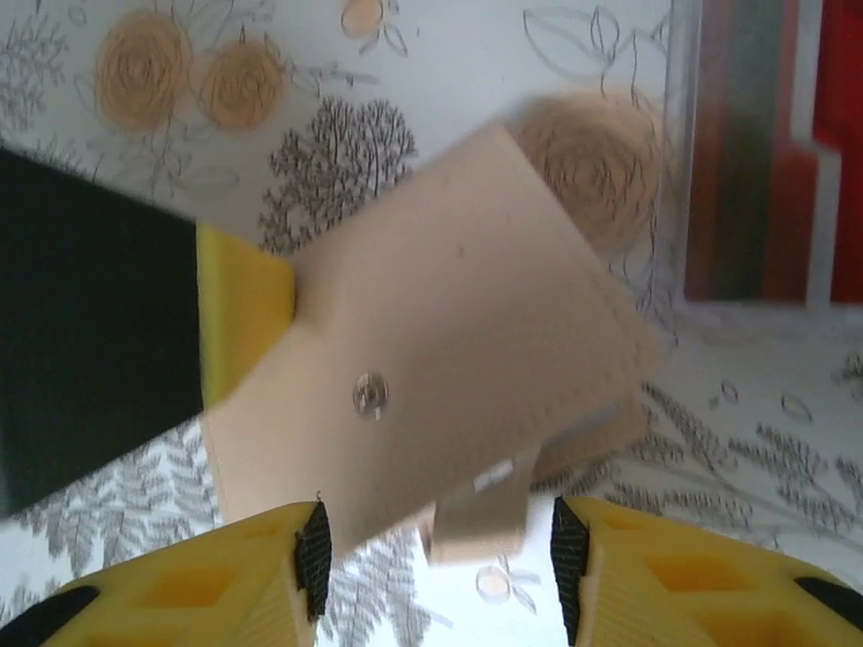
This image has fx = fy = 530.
(1) lateral offset of the tan card holder located at column 463, row 329 from the gripper fingers? Tell me briefly.
Solution: Should be 0.4cm to the right.
(2) Would the hand remain short of the tan card holder located at column 463, row 329 following a 3.8cm forward move along its axis?
Solution: No.
